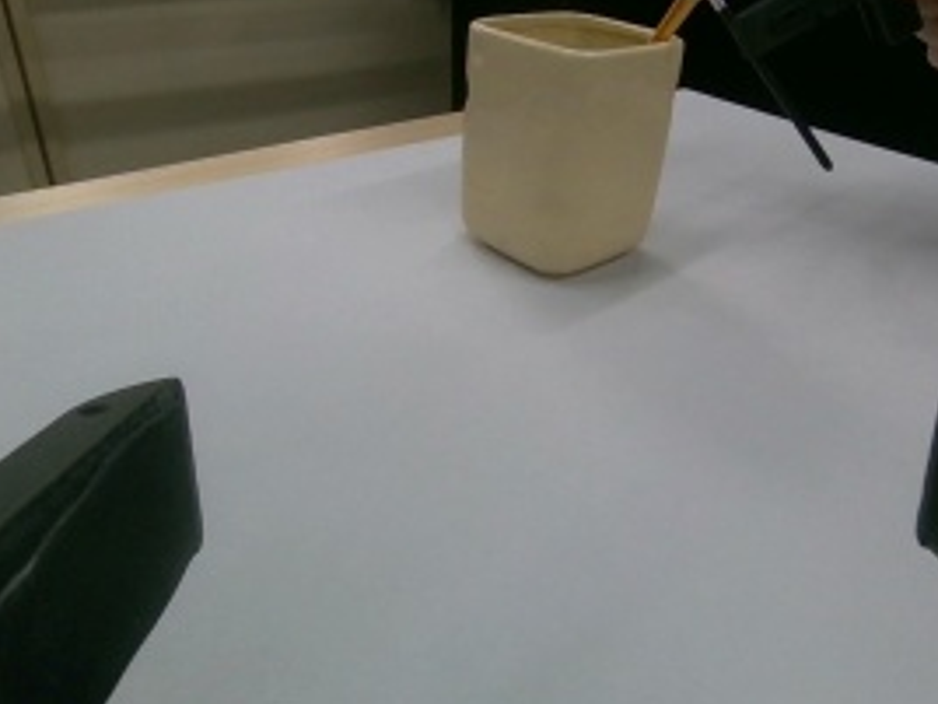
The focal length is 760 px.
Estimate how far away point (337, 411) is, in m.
0.280
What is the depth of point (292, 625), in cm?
20.2
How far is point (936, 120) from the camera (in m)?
0.865
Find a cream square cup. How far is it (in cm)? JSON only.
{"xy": [572, 75], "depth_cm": 31.9}
